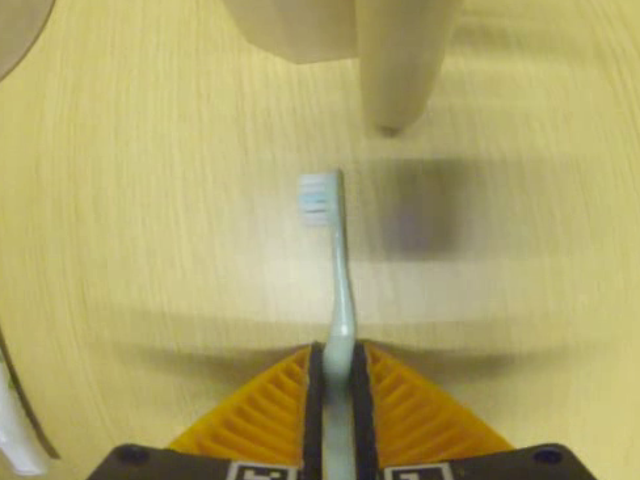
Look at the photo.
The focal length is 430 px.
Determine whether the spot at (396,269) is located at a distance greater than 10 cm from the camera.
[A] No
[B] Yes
[B] Yes

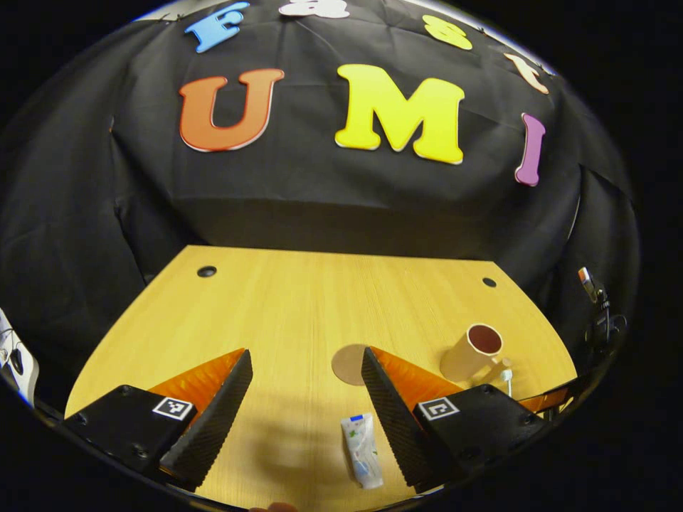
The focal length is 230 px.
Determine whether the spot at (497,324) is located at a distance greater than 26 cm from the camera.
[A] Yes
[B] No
[A] Yes

